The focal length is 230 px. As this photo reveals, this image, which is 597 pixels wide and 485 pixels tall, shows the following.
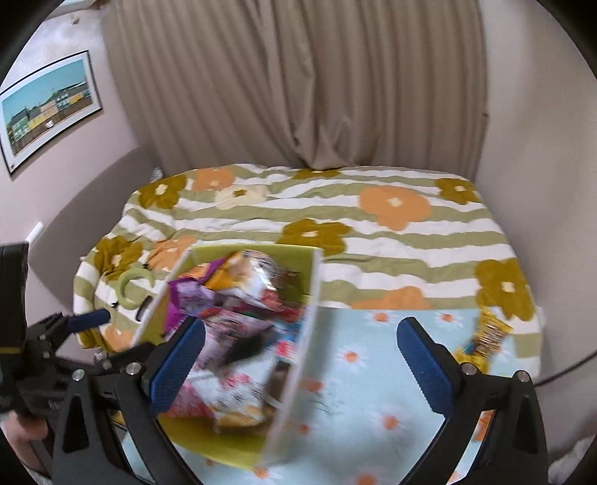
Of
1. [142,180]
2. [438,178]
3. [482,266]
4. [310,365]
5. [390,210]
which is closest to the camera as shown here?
[310,365]

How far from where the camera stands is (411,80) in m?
0.833

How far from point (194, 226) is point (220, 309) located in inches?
30.05

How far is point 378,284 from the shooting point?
0.642 m

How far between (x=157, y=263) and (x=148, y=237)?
17.8cm

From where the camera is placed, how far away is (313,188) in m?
0.973

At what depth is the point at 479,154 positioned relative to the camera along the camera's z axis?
92.6 cm

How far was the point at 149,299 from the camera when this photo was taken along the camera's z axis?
0.688 metres

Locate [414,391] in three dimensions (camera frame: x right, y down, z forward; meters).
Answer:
(0.172, 0.209, 0.270)

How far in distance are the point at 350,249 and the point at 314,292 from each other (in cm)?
45.5

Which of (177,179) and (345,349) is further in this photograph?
(177,179)

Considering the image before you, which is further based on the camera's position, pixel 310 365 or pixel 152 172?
pixel 152 172

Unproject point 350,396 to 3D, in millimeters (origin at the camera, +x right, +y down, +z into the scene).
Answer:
(75, 212, 288)

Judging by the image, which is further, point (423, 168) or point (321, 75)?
point (423, 168)

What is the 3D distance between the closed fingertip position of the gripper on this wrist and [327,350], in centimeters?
25.2

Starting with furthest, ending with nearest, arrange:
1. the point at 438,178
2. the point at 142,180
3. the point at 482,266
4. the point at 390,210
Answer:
the point at 142,180 > the point at 438,178 > the point at 390,210 > the point at 482,266

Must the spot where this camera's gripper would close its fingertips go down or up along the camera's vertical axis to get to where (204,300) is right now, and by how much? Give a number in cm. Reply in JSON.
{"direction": "down", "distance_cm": 3.0}

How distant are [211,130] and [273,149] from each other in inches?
15.20

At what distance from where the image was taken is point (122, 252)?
81.7 centimetres

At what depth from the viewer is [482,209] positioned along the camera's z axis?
0.739m

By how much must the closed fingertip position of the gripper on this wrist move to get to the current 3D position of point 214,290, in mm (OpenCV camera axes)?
(-122, 15, 175)

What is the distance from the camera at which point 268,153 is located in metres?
1.206

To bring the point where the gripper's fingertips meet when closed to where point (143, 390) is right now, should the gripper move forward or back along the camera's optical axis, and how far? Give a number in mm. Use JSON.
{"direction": "back", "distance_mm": 71}

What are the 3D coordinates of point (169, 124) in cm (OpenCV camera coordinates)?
(-79.0, -78.0, 105.8)

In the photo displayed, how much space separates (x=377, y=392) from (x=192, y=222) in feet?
3.155

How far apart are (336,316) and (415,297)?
316 mm

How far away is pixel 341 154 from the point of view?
1.136 metres
